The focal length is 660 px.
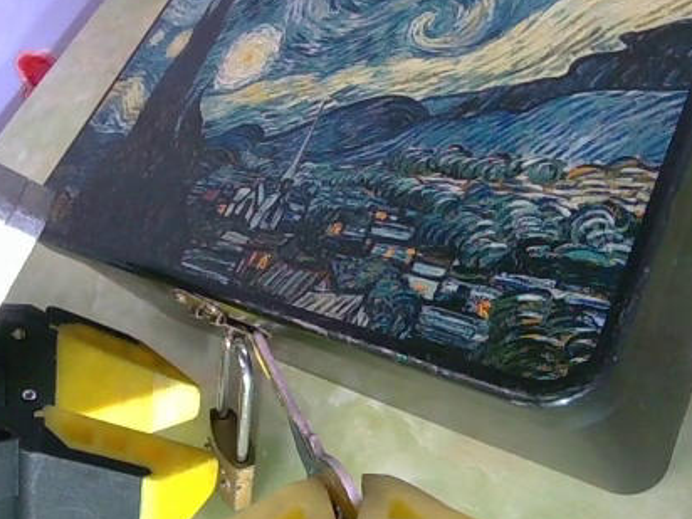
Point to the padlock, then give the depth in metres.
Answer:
(230, 435), 0.237 metres

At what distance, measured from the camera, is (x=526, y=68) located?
0.545 ft

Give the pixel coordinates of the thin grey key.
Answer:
[296,419]

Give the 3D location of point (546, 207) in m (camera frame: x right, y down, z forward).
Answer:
(0.043, -0.011, 0.143)

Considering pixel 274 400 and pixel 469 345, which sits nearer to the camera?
pixel 469 345

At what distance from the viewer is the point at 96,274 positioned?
0.38 meters

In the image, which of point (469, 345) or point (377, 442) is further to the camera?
point (377, 442)

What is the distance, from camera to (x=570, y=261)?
13.4cm

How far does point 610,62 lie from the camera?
0.501 ft

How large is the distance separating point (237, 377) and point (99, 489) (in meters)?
0.06

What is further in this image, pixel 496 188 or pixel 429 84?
pixel 429 84

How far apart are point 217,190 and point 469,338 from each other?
107 mm

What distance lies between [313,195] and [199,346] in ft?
0.48

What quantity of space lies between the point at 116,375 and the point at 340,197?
13.3 centimetres

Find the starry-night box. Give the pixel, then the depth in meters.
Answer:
(462, 141), 0.165 meters

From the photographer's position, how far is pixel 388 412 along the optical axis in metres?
0.24

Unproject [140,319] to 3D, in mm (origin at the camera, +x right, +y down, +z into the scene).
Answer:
(-107, 31, 338)

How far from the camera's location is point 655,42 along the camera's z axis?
149mm

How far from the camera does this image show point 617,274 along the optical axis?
12.7cm

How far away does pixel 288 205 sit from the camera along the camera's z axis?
18.8cm
